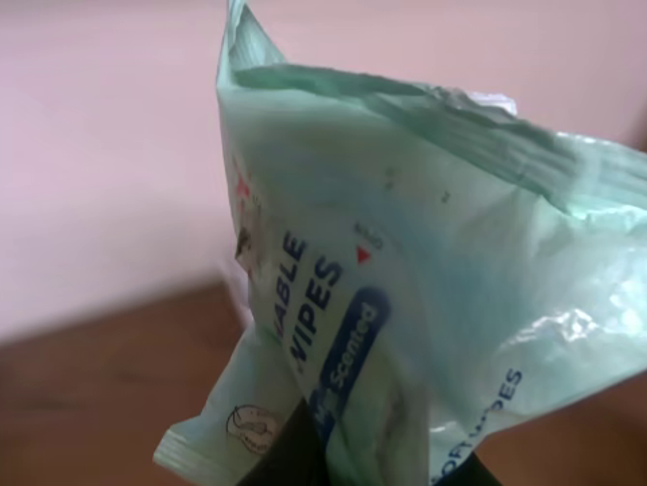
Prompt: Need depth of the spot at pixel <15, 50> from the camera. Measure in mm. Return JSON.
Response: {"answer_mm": 363}

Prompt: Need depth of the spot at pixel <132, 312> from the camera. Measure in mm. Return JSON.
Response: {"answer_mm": 585}

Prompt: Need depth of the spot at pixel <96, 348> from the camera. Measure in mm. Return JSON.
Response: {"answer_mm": 553}

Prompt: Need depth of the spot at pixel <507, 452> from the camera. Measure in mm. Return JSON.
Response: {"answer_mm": 474}

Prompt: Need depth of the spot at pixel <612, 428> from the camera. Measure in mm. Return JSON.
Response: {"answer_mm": 489}

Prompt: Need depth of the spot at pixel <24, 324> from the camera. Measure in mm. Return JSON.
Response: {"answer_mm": 563}

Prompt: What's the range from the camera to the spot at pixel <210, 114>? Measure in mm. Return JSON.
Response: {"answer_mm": 459}

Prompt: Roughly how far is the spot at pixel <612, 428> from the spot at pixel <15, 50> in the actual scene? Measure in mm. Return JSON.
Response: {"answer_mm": 705}

